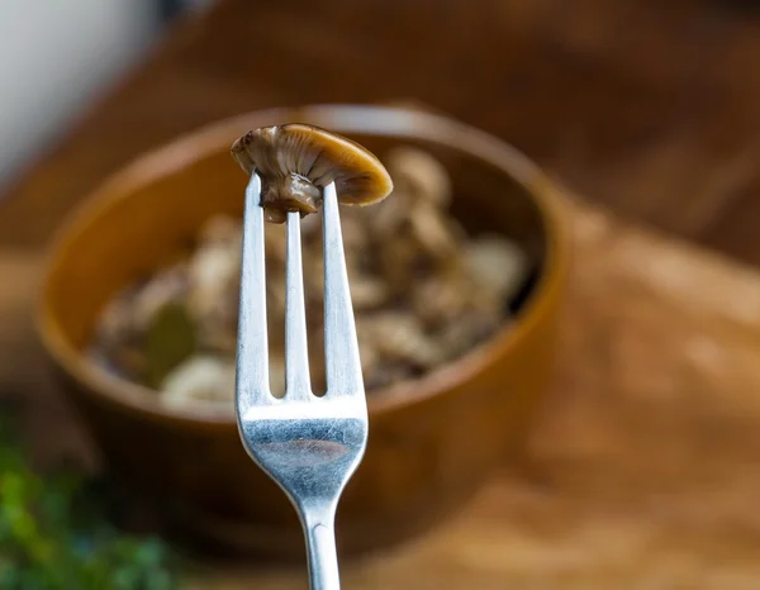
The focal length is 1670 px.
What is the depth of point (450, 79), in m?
0.652
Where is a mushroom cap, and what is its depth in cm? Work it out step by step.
Position in the image: (314, 161)
Opposite edges: (236, 141), (392, 182)
Size in the image = sqrt((392 - 236)^2 + (182 - 141)^2) = 161 px
Physical size ≈ 2.9 cm
Distance from the camera = focal length * physical size / size in the image = 1670 * 2.9 / 161 = 30.1 cm
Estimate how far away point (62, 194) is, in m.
0.599
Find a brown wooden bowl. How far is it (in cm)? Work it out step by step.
Position in the image: (403, 417)
Opposite edges: (42, 337), (551, 345)
Size in the image = sqrt((551 - 42)^2 + (345 - 337)^2) = 509 px
Physical size ≈ 13.6 cm
Distance from the camera = focal length * physical size / size in the image = 1670 * 13.6 / 509 = 44.6 cm
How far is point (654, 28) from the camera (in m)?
0.676
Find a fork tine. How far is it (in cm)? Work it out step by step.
Position in the image: (251, 309)
Opposite edges: (243, 415), (253, 172)
Size in the image = sqrt((253 - 243)^2 + (415 - 172)^2) = 243 px
Physical size ≈ 4.4 cm
Distance from the camera = focal length * physical size / size in the image = 1670 * 4.4 / 243 = 30.2 cm
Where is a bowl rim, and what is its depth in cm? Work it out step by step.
Position in the image: (338, 123)
Opposite edges: (42, 290), (563, 207)
Size in the image = sqrt((563 - 42)^2 + (290 - 207)^2) = 528 px
Physical size ≈ 15.5 cm
Distance from the camera = focal length * physical size / size in the image = 1670 * 15.5 / 528 = 49.0 cm
